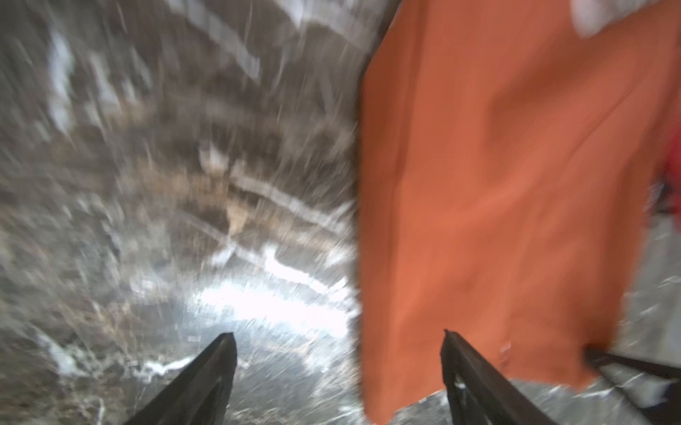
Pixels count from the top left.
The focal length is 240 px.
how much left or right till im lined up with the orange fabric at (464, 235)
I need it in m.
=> 0.099 metres to the right or so.
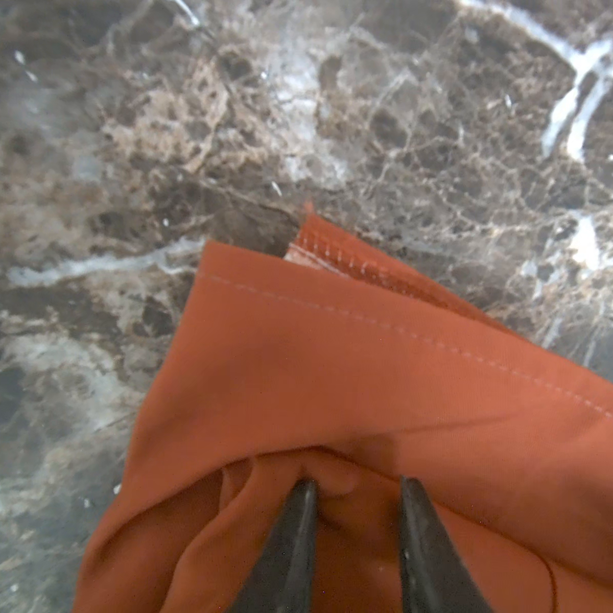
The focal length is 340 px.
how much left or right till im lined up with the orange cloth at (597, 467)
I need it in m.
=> 0.077 metres to the right or so.
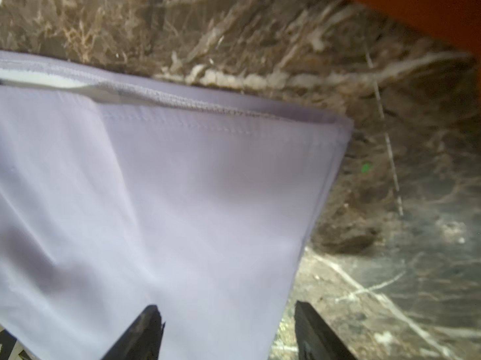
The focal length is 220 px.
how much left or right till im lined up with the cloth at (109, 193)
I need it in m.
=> 0.072 metres to the left or so.
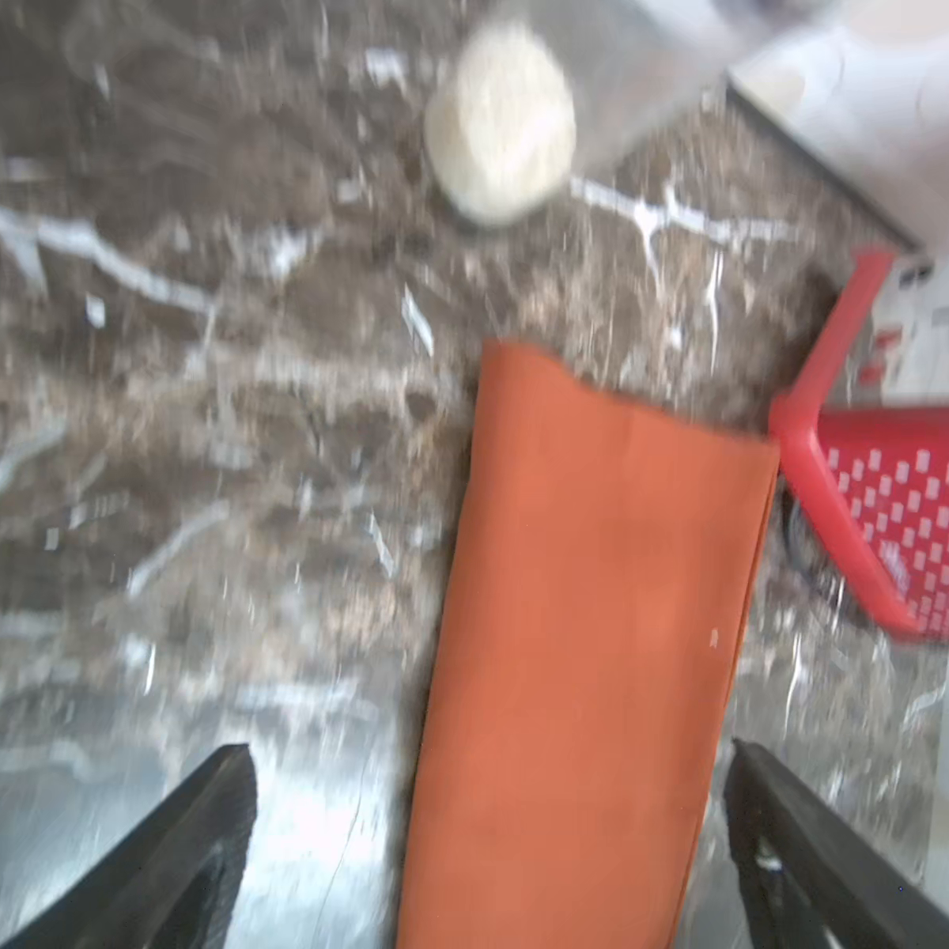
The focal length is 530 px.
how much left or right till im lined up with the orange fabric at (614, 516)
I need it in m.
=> 0.069 metres to the right or so.
